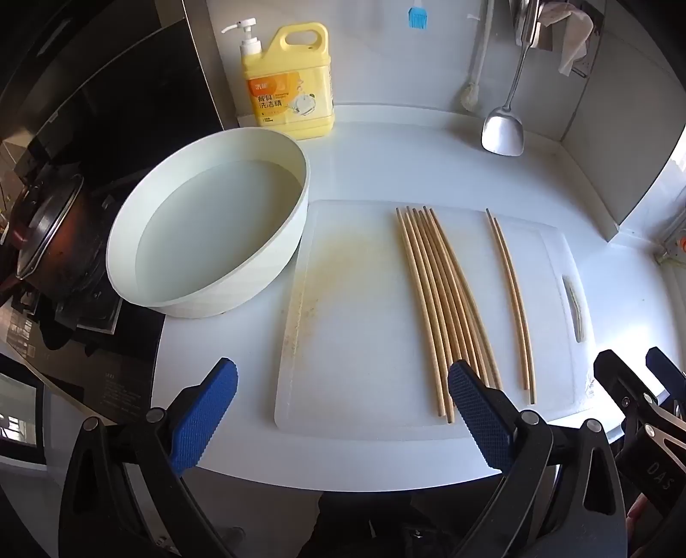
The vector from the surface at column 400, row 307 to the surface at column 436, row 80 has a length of 43.7 centimeters.
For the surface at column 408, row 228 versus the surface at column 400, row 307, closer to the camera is the surface at column 400, row 307.
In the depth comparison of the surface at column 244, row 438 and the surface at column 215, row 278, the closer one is the surface at column 244, row 438.
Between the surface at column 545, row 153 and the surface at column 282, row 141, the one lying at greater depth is the surface at column 545, row 153.
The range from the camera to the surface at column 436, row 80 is 35.9 centimeters.
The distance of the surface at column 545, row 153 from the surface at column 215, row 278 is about 71.3 centimeters.
